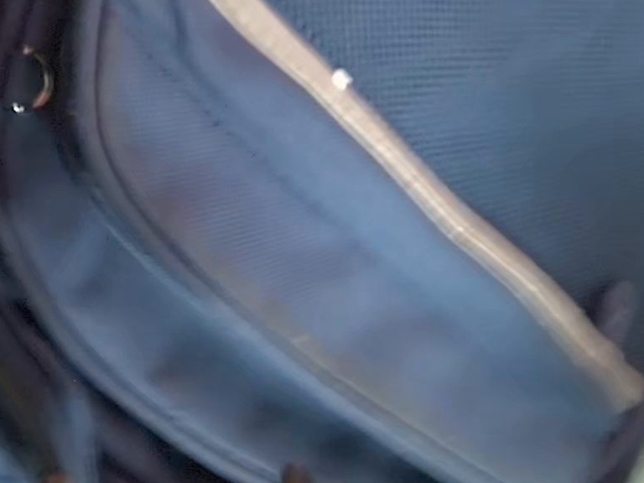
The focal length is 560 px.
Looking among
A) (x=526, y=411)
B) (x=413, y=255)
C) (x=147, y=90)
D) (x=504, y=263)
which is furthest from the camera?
(x=526, y=411)

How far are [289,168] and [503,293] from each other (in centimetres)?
8.3

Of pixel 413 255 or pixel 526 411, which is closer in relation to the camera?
pixel 413 255

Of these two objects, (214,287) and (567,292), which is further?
(567,292)

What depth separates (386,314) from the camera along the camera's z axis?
0.16 m

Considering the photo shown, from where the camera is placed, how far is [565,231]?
0.680 ft

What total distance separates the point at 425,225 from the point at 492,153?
34 mm

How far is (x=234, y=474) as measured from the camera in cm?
14.3

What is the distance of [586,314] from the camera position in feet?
0.74

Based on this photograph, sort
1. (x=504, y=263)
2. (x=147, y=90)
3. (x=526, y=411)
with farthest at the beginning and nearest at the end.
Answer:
(x=526, y=411) → (x=504, y=263) → (x=147, y=90)

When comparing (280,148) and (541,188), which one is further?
(541,188)

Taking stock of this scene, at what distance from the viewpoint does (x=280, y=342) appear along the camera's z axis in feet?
0.45

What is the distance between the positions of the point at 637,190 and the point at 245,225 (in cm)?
16.1

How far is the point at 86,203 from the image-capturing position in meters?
0.11

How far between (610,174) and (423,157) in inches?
3.51

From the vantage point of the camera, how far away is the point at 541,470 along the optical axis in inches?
8.42

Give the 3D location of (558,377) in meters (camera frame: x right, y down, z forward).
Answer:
(0.071, 0.039, 0.213)

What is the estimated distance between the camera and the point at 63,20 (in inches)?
3.73

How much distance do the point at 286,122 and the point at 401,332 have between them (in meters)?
0.07

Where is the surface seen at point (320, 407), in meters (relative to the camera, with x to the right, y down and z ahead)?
(-0.002, 0.039, 0.154)

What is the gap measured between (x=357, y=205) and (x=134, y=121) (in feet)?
0.19

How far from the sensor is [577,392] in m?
0.22

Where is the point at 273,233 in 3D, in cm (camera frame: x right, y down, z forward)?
(-1.2, -0.2, 12.9)
